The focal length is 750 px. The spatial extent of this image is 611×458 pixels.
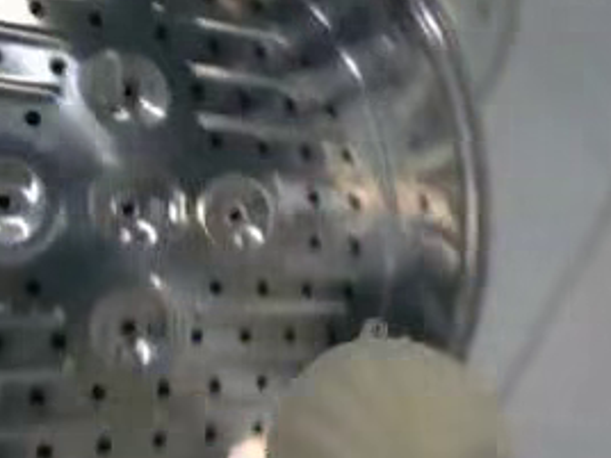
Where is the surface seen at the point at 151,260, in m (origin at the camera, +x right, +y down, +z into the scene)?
(-0.074, 0.016, 0.369)

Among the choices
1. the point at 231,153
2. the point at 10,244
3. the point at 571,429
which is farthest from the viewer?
the point at 571,429

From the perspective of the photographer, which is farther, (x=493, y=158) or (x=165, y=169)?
(x=493, y=158)

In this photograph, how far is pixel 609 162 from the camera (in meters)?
0.740

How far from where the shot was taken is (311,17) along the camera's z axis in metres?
0.399

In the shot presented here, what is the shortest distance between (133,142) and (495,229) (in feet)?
1.269

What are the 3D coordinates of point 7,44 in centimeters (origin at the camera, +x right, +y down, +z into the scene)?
(-13.0, -8.0, 35.1)

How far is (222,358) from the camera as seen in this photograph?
1.242ft

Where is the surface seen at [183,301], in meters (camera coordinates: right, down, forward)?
(-0.059, 0.037, 0.373)

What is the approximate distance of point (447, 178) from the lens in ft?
1.278

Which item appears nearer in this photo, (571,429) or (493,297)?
(571,429)

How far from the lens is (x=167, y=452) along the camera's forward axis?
35.7 cm

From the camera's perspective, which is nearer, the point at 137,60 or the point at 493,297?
the point at 137,60

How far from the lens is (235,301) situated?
386 millimetres

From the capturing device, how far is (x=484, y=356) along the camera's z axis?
2.085 ft

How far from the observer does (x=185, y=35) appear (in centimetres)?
38.8

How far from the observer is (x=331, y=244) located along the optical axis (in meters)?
0.412

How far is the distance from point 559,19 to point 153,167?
52.3cm

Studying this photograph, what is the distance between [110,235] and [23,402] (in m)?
0.085

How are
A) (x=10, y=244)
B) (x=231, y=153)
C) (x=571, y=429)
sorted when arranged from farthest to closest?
(x=571, y=429) → (x=231, y=153) → (x=10, y=244)

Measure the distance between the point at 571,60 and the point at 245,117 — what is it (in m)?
0.469

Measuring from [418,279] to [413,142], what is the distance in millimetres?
72

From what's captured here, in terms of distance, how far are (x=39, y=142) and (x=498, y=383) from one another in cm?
43.6
